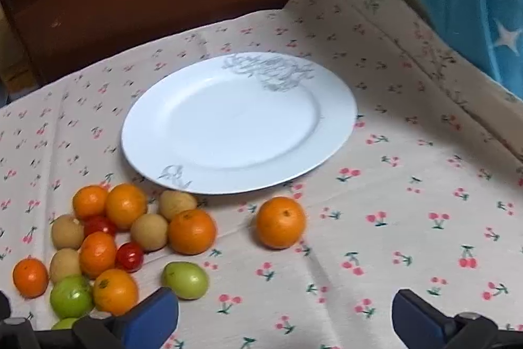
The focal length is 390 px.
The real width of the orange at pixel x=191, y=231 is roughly 33 mm.
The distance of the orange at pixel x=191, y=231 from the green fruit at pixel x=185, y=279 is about 34 mm.
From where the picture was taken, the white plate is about 342 mm away.
